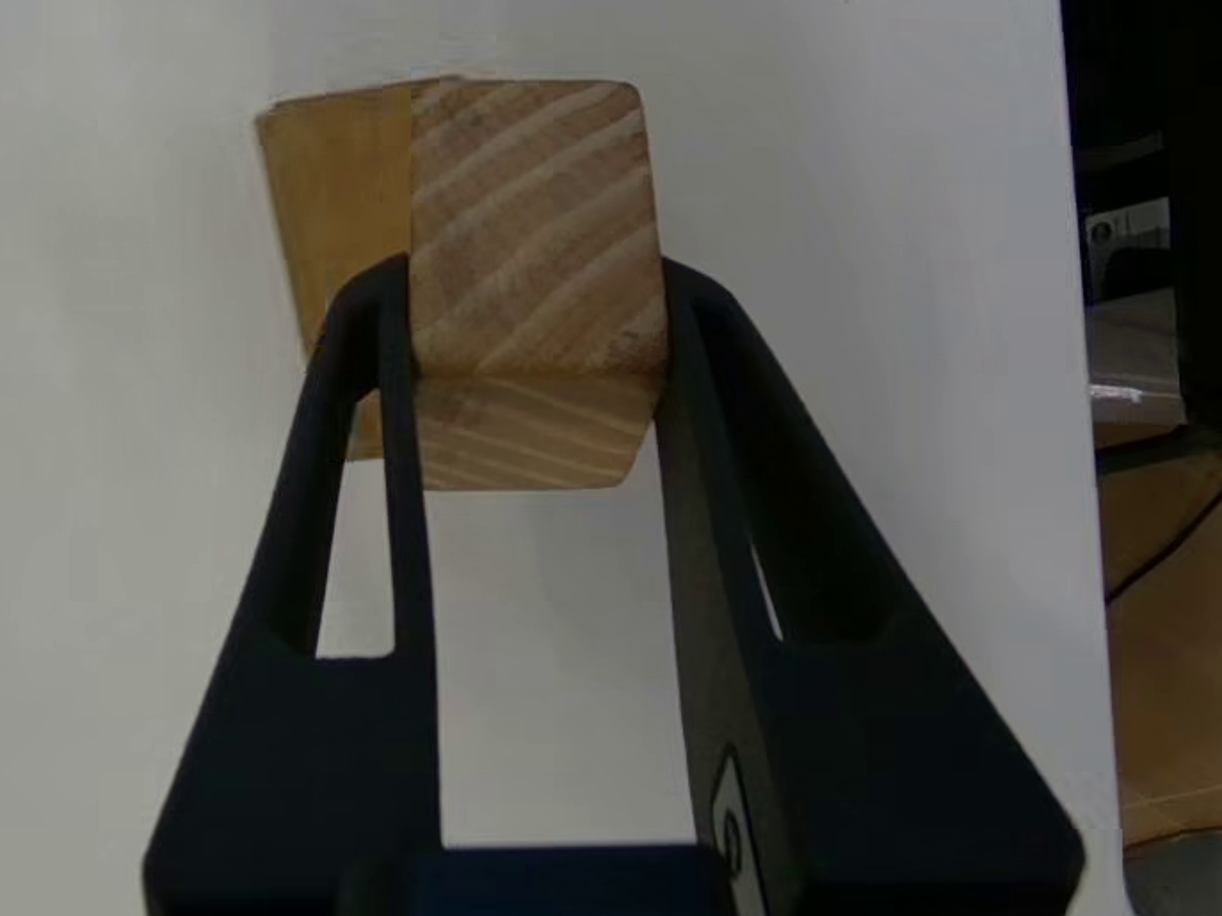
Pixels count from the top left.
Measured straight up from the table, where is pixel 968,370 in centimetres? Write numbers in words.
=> zero centimetres
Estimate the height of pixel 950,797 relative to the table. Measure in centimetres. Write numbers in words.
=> seventeen centimetres
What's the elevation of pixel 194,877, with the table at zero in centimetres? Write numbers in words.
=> seventeen centimetres
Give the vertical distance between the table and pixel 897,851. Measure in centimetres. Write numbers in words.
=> seventeen centimetres
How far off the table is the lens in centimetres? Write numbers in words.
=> twenty-two centimetres
